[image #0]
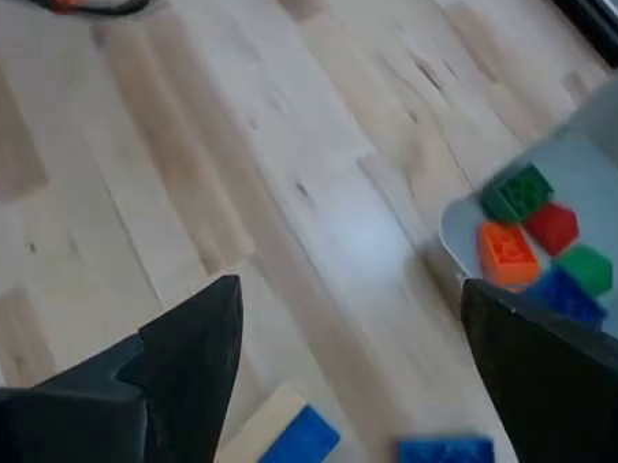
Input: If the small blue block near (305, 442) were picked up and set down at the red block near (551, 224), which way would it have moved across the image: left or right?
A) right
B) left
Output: A
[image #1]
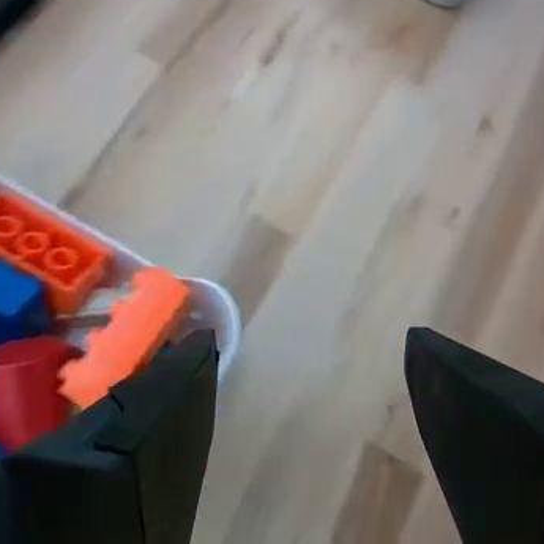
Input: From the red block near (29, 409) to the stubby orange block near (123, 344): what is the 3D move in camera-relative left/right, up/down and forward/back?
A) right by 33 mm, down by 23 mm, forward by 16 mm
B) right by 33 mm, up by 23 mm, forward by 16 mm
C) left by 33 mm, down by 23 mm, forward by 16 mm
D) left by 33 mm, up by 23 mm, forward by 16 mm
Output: B
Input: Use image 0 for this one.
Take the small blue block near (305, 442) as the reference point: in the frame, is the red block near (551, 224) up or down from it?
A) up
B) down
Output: A
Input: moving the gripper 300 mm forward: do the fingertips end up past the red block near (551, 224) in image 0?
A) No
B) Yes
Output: B
